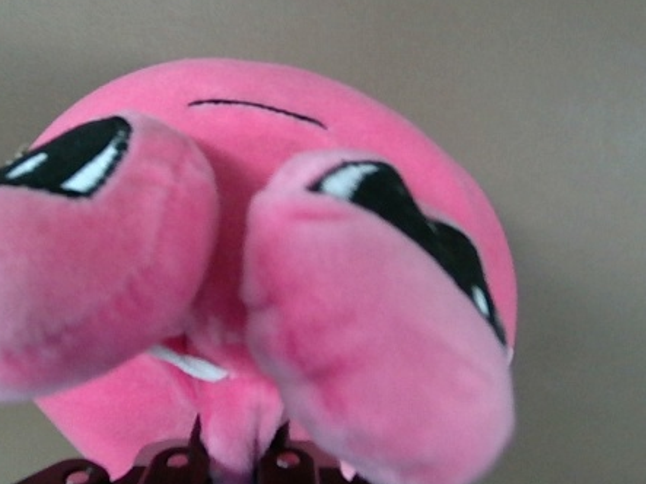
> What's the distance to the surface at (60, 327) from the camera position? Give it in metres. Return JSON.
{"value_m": 0.085}
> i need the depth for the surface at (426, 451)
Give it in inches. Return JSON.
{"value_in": 3.4}
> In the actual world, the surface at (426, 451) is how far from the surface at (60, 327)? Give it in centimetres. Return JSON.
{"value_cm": 5.9}
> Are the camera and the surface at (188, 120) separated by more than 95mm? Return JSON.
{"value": true}
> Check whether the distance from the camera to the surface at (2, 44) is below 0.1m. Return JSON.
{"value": false}
